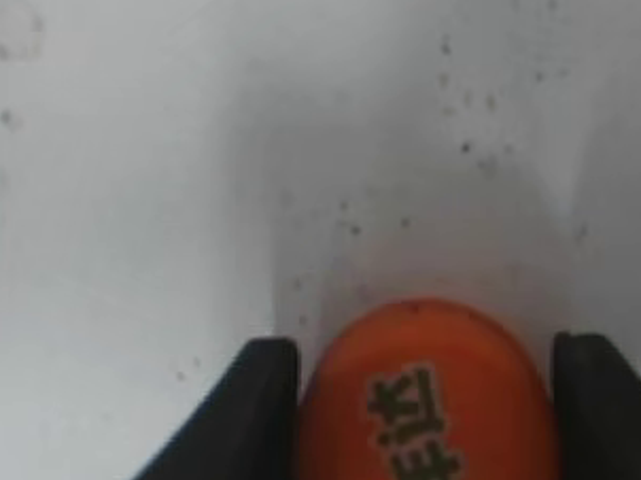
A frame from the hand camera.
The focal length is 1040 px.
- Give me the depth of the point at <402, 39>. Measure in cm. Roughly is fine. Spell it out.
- eleven centimetres
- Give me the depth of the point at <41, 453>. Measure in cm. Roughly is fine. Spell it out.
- thirteen centimetres
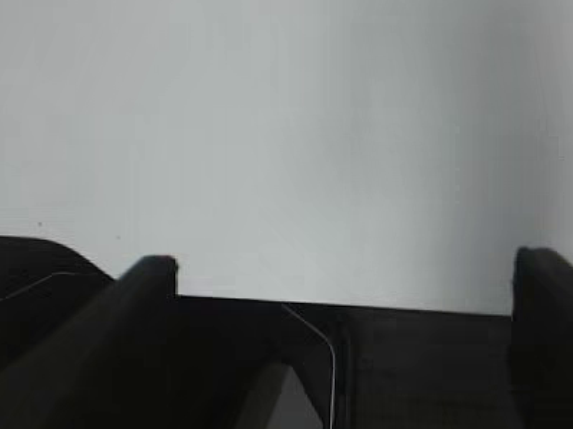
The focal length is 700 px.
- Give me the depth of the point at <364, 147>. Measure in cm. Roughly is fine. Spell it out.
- thirty-four centimetres
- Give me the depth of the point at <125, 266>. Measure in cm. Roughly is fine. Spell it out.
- thirty-seven centimetres
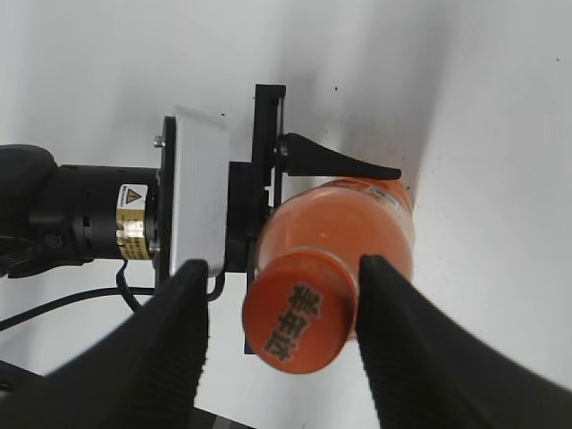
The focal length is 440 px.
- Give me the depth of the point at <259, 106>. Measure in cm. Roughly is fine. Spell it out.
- twenty-five centimetres
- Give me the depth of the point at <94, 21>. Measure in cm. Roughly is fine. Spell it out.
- thirty-eight centimetres
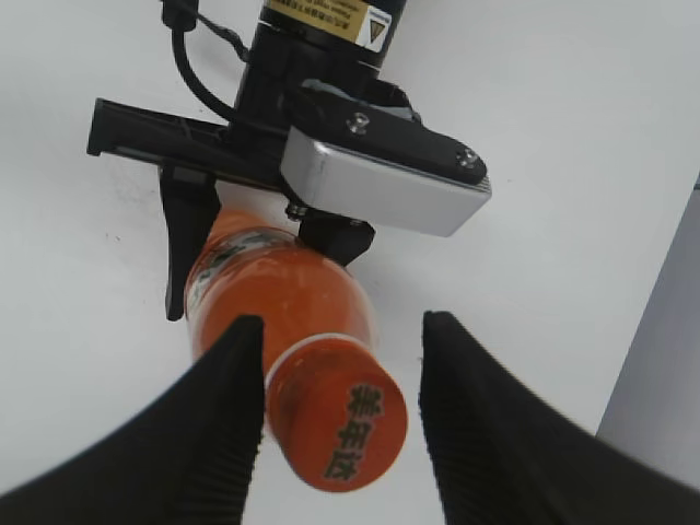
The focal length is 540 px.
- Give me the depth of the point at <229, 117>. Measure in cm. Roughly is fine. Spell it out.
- twenty-one centimetres
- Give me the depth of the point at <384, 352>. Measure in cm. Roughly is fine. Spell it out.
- thirty-eight centimetres
